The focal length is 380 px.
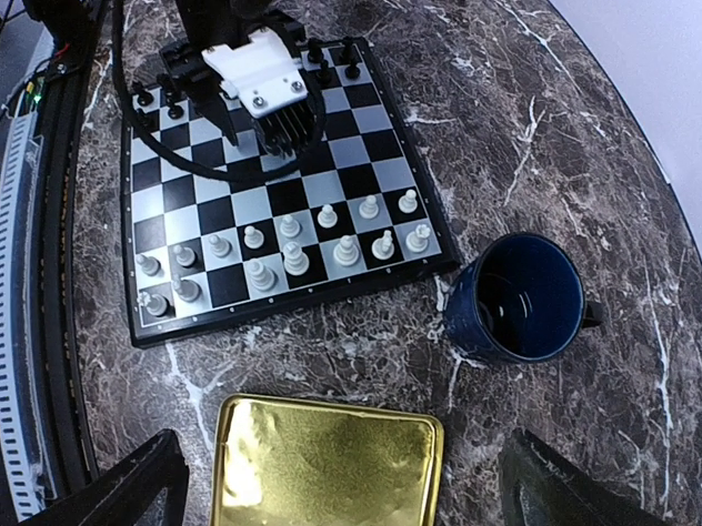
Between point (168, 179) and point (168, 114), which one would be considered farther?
point (168, 114)

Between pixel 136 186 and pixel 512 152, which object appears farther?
pixel 512 152

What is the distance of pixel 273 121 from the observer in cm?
21.0

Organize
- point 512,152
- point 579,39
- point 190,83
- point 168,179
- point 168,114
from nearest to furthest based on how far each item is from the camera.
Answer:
point 190,83 → point 168,179 → point 168,114 → point 512,152 → point 579,39

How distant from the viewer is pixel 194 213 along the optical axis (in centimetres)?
30.7

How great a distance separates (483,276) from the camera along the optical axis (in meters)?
0.314

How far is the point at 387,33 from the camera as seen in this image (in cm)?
41.0

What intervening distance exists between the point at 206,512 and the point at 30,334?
9.36 inches

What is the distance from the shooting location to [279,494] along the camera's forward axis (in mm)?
257

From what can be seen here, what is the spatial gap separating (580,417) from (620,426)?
5.6 cm

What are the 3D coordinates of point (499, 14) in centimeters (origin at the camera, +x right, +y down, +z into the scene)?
(21.7, -36.0, 44.5)

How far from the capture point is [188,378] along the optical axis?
0.925 feet

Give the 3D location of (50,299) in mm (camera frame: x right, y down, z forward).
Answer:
(-292, 35, 290)

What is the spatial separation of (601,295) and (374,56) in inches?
14.11

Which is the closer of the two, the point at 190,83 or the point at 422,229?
the point at 190,83

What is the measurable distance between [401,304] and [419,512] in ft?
0.574

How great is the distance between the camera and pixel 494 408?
290 millimetres

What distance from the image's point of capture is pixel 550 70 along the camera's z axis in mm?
415

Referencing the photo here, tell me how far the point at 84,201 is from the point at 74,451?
0.805 ft

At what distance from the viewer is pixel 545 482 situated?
0.234ft

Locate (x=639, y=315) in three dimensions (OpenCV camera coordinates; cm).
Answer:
(30.6, 5.5, 32.2)

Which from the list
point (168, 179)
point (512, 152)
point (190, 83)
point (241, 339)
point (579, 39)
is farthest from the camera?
point (579, 39)

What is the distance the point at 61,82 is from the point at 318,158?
1.286 ft
